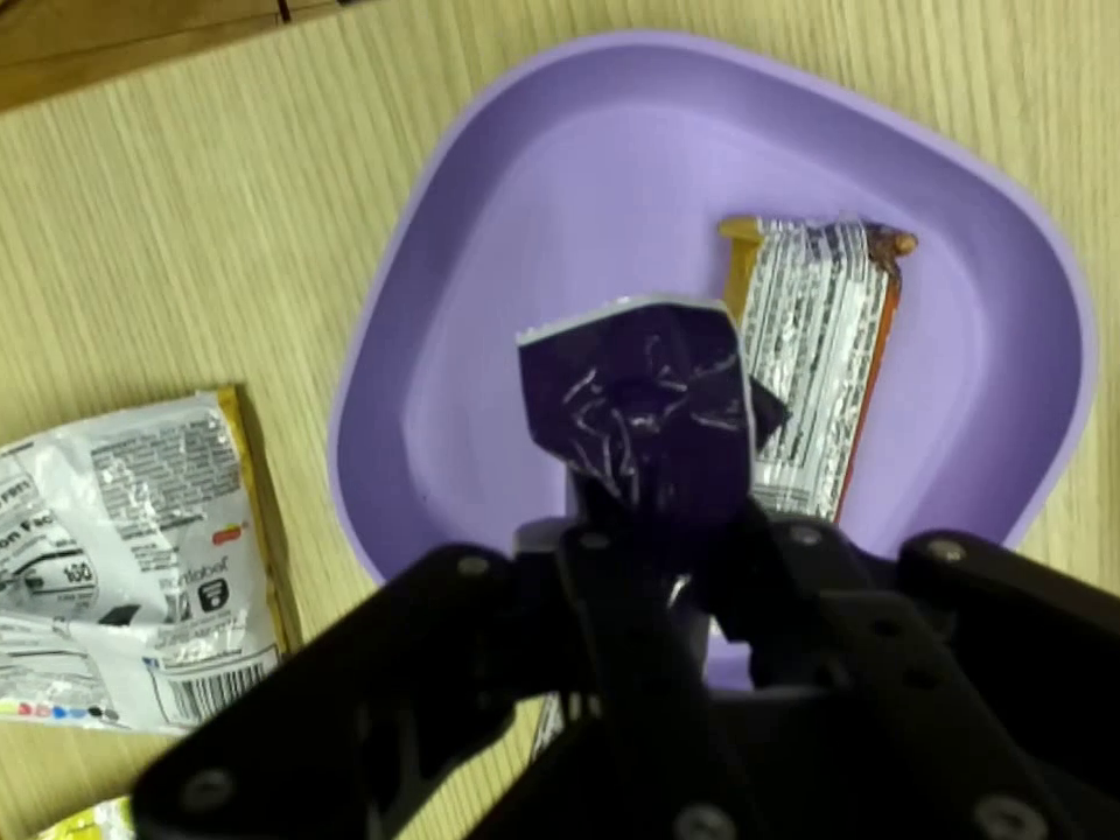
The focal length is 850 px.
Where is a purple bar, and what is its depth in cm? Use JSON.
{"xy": [630, 384], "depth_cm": 13.9}
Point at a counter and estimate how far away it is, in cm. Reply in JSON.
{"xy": [88, 292], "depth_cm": 28.2}
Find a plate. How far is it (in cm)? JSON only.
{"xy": [541, 235], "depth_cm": 25.2}
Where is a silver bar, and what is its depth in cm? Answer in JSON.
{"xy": [812, 362], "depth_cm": 22.0}
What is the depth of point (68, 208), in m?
0.274
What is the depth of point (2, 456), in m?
0.273
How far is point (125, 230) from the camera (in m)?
0.274
